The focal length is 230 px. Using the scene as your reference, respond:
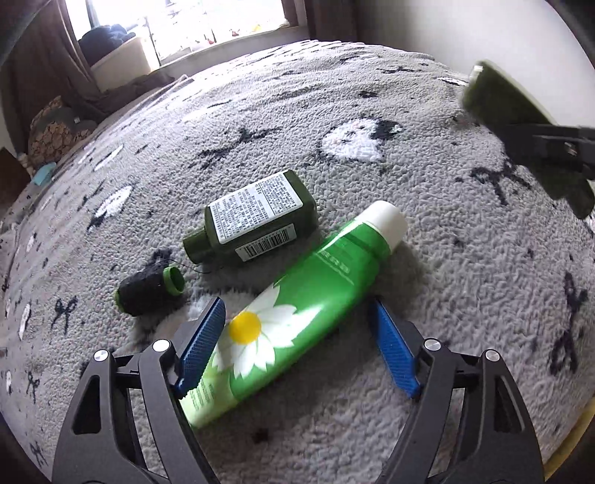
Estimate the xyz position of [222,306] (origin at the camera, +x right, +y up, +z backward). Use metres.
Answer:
(-0.039, -0.034, -0.109)

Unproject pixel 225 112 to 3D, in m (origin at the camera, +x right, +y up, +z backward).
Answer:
(-0.110, 0.193, -0.298)

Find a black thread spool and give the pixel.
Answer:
[148,290]

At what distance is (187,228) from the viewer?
0.540 feet

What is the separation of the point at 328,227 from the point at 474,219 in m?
0.104

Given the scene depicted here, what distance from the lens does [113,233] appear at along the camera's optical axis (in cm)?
18.7

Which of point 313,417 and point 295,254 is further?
point 295,254

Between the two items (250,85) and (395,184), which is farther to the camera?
(250,85)

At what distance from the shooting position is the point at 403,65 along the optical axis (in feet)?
1.173

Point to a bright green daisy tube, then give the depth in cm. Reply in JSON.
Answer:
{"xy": [293, 312], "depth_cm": 10.0}

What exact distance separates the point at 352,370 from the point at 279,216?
0.284ft

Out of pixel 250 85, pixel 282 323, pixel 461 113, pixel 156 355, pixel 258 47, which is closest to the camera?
pixel 156 355

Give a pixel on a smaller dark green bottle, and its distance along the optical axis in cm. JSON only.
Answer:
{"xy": [257, 216], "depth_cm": 12.4}

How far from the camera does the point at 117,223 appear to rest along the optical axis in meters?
0.195

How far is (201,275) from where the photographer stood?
0.451 ft

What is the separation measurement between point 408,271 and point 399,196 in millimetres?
58

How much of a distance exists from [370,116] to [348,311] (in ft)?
0.713

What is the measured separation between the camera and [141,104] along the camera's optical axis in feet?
2.079

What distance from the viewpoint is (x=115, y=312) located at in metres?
0.131

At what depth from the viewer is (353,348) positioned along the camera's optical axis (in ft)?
0.324
